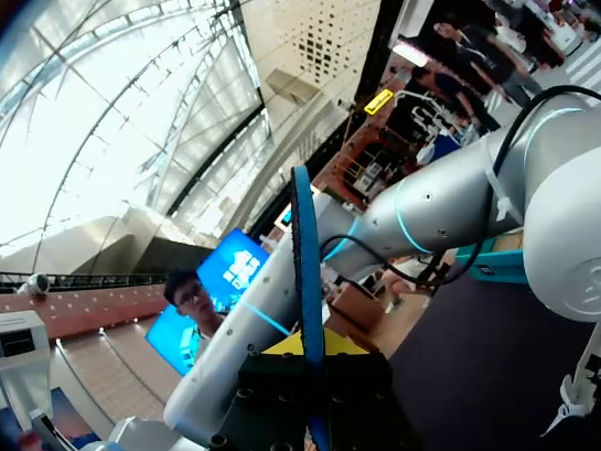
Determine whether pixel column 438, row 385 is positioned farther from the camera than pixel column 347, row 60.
Nope

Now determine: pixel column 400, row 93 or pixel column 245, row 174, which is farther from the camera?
Pixel column 245, row 174

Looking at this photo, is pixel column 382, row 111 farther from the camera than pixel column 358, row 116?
Nope

